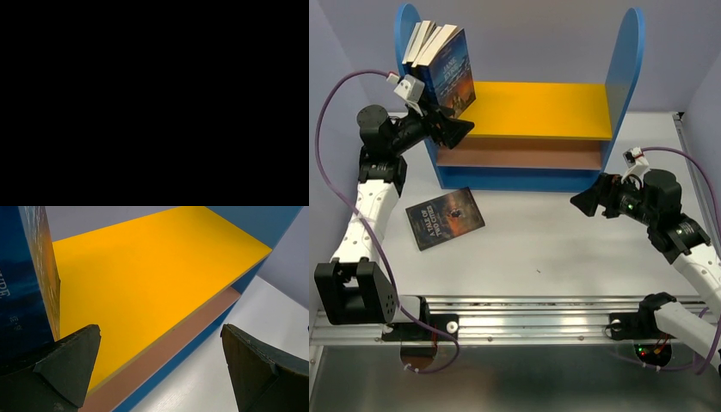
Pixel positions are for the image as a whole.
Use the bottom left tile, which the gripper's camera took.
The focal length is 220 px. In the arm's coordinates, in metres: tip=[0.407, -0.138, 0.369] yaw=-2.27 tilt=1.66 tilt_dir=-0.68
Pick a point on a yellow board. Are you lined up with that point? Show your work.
Yellow board: pixel (150, 277)
Spot straight below the gripper: (143, 382)
Error right in the picture ≈ -0.003 m
Error up in the picture ≈ 0.145 m
Picture right, in the arm's axes = (cos(yaw), sin(yaw)) = (cos(-2.27), sin(-2.27)) = (-0.644, -0.765)
Picture up, in the arm's axes = (-sin(yaw), cos(yaw)) = (0.765, -0.644)
Move = error right × picture right + error up × picture up = -0.003 × (-0.644, -0.765) + 0.145 × (0.765, -0.644) = (0.113, -0.091) m
Goal = tip + move = (0.407, -0.138) + (0.113, -0.091) = (0.520, -0.229) m
Length of the move = √(0.113² + (-0.091)²) = 0.145 m
Lined up (within 0.02 m)? 0.145 ≥ 0.02, so no
